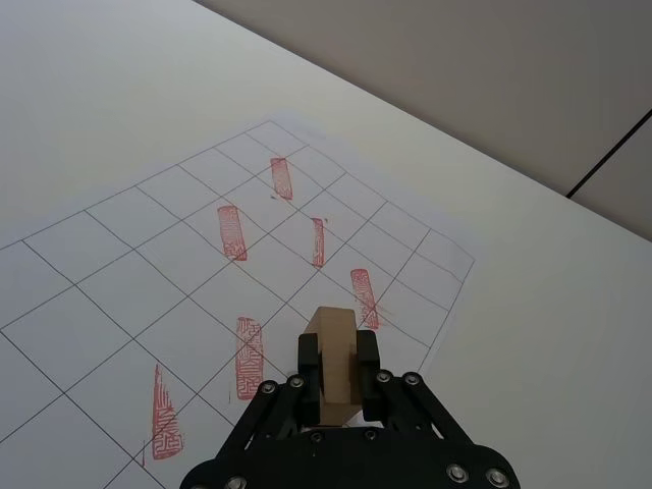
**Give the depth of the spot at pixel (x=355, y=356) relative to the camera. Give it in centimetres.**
16

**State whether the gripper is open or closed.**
Closed around a tan block

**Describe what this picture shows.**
A black gripper holds a tan wooden block over a white sheet of paper with a printed grid and several red stamped marks, lying on a pale surface.

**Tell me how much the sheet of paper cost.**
Can't tell from the photo

